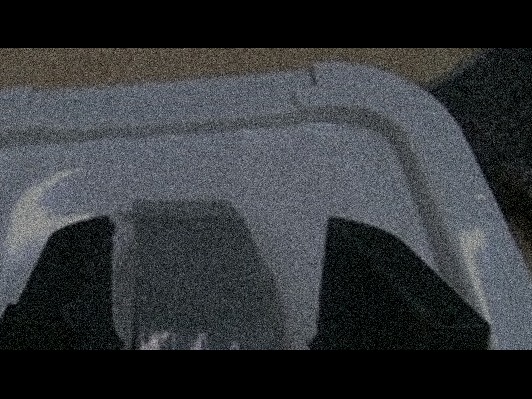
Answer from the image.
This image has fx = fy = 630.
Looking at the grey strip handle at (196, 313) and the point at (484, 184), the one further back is the point at (484, 184).
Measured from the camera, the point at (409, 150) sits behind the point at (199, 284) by 9 centimetres.
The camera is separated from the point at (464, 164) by 18 centimetres.
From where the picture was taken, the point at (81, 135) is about 19 centimetres away.
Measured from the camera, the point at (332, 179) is 19 centimetres away.
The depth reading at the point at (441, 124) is 19 centimetres.
